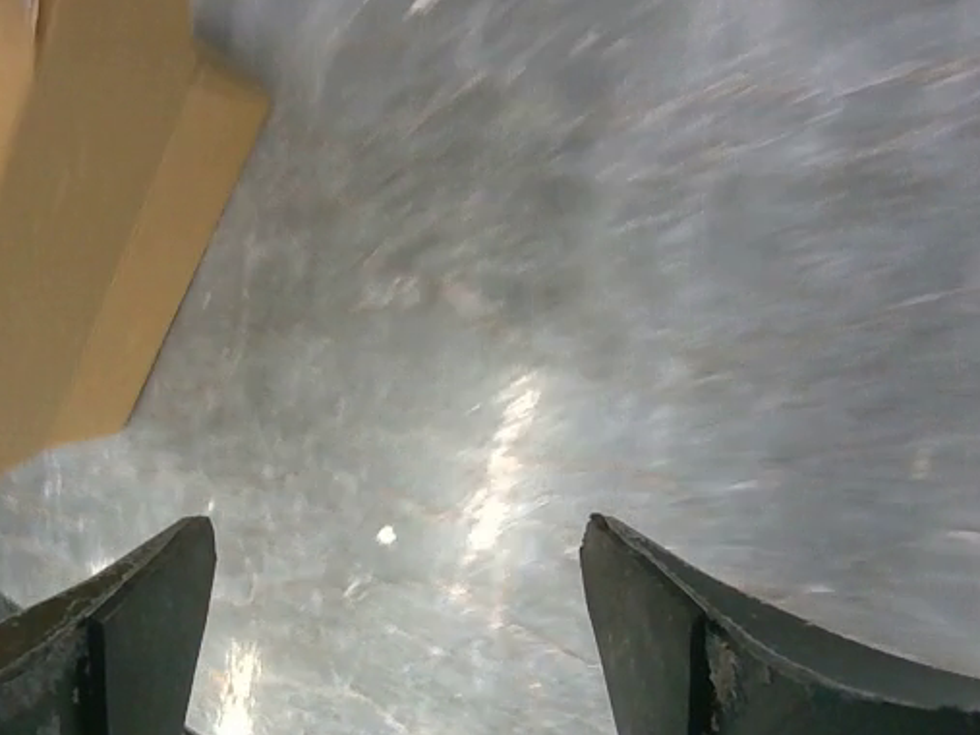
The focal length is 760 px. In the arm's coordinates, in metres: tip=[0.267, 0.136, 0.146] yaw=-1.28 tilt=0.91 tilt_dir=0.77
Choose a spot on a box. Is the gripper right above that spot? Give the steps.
Box: at (37, 151)
Going straight down, the gripper lands at: (591, 459)
Error right in the picture ≈ -0.121 m
Error up in the picture ≈ 0.094 m
Picture right, in the arm's axes = (cos(yaw), sin(yaw)) = (cos(-1.28), sin(-1.28)) = (0.287, -0.958)
Picture up, in the arm's axes = (-sin(yaw), cos(yaw)) = (0.958, 0.287)
Move = error right × picture right + error up × picture up = -0.121 × (0.287, -0.958) + 0.094 × (0.958, 0.287) = (0.055, 0.143) m
Goal = tip + move = (0.267, 0.136) + (0.055, 0.143) = (0.322, 0.279) m
Distance to move = √(0.055² + 0.143²) = 0.153 m
Lined up (within 0.02 m)? 0.153 ≥ 0.02, so no
